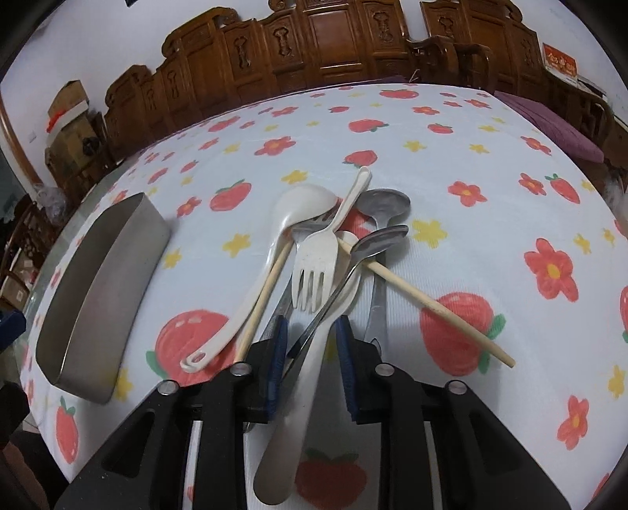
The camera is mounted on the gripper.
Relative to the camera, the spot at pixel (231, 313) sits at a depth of 15.3 centimetres.
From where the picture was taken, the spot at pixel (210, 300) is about 16.3 centimetres away.
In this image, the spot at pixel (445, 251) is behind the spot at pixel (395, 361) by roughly 3.2 centimetres.
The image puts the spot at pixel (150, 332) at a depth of 15.7 centimetres.
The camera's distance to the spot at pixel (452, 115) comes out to 27.2 centimetres.
